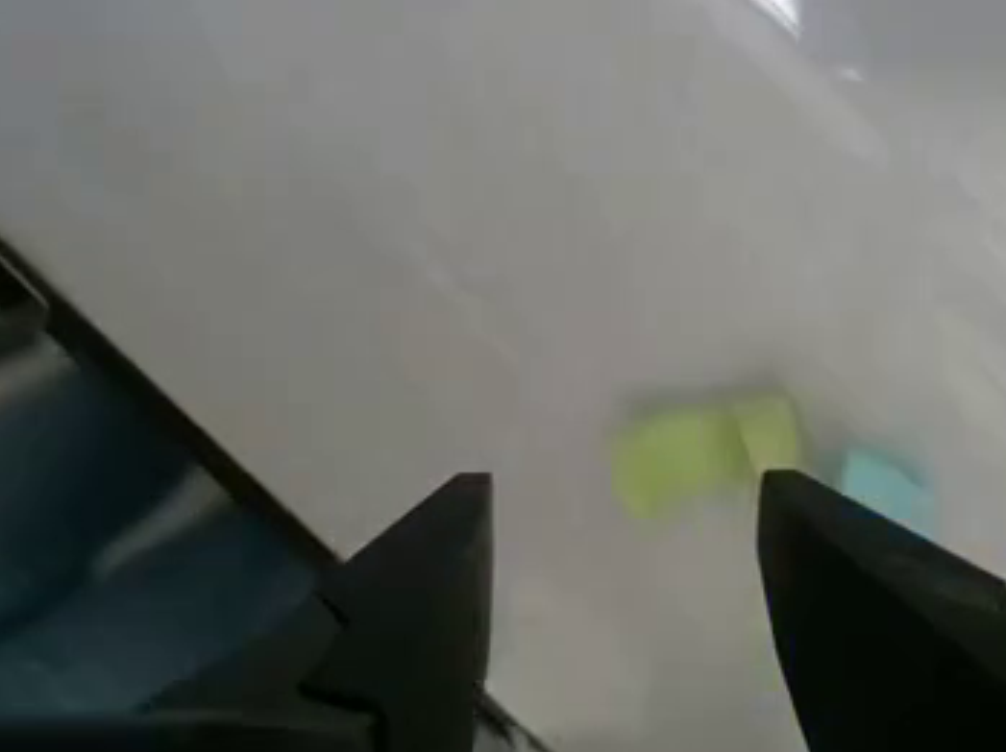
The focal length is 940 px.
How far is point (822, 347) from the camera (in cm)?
31.2
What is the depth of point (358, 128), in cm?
34.5
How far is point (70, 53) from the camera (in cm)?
38.2
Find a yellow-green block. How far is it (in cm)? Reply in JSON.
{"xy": [675, 456], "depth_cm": 32.9}
